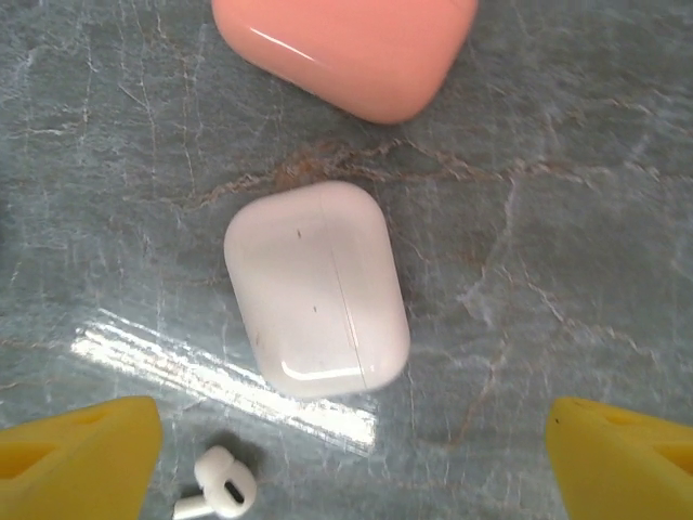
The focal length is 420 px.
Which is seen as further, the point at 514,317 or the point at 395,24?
the point at 514,317

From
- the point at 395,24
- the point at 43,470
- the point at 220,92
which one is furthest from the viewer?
the point at 220,92

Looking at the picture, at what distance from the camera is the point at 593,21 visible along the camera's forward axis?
112 mm

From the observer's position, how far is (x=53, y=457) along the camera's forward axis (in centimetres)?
6.5

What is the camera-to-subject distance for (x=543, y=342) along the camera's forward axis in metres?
0.133

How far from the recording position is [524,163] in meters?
0.121

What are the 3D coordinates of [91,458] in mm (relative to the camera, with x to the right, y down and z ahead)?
(-43, 34, 70)

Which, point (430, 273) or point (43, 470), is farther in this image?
point (430, 273)

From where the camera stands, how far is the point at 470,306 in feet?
0.429

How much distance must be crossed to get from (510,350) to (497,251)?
0.107 feet

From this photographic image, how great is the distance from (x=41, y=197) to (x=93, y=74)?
0.040m

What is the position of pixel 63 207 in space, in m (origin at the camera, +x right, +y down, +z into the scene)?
(-0.086, -0.015, 0.125)

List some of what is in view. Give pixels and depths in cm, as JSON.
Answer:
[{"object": "closed white case", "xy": [317, 286], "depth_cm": 10.9}, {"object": "table", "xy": [563, 217], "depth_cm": 12.4}, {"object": "salmon-pink case", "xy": [347, 49], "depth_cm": 9.7}]

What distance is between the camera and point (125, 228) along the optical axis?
12.7 cm

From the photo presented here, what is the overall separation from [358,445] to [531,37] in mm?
135

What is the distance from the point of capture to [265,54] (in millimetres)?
101

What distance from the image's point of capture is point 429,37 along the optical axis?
0.315 ft

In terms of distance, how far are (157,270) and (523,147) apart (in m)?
0.114
